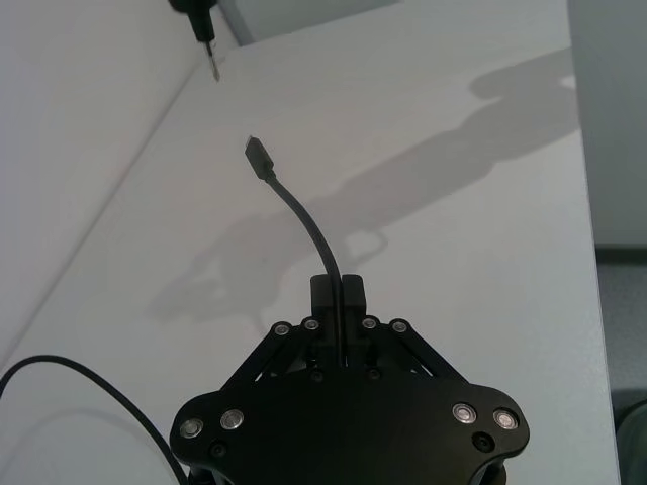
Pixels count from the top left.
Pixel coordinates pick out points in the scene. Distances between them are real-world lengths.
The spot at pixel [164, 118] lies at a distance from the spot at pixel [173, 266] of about 35.4 cm.
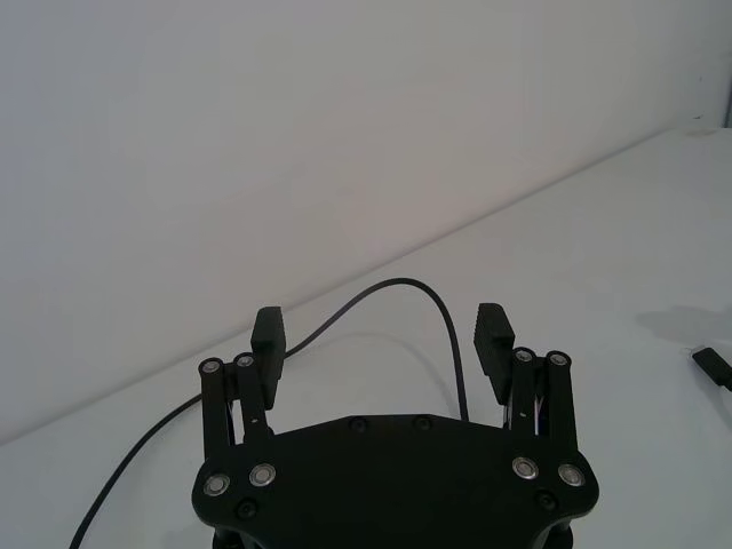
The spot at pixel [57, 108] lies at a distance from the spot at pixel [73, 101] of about 1.2 cm.
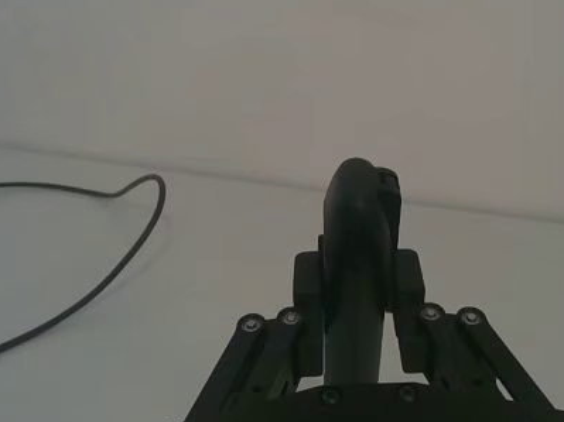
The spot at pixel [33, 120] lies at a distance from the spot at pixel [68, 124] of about 4.6 cm.
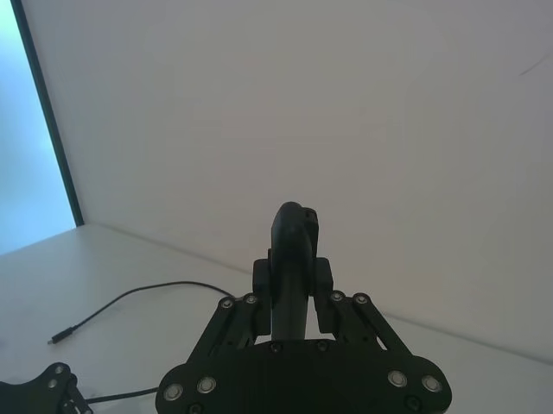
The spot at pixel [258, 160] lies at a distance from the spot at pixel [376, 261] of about 25.3 cm.
